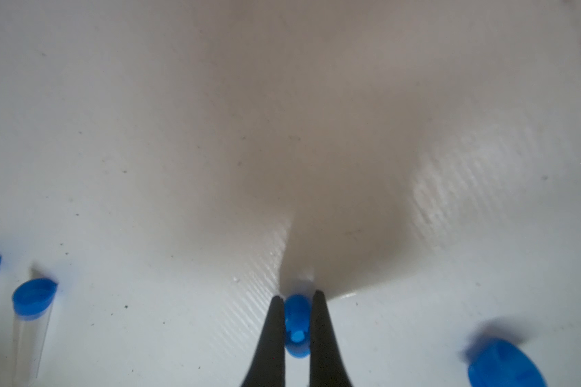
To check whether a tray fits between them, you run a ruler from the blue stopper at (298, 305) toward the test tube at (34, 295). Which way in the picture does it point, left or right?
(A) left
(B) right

A

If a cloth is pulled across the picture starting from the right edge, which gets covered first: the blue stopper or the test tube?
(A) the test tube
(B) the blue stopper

B

